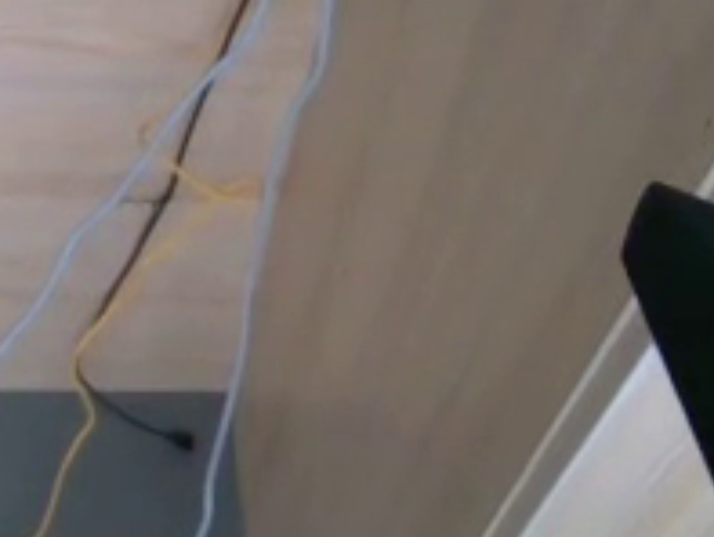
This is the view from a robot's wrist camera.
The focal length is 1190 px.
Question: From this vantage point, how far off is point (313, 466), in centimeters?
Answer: 94.4 cm

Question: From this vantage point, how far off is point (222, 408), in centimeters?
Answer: 125.1 cm

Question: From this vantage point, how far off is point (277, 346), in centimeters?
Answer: 105.4 cm

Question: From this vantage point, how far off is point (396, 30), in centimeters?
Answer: 76.7 cm

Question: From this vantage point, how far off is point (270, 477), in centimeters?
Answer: 108.0 cm

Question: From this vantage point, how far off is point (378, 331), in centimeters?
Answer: 79.2 cm

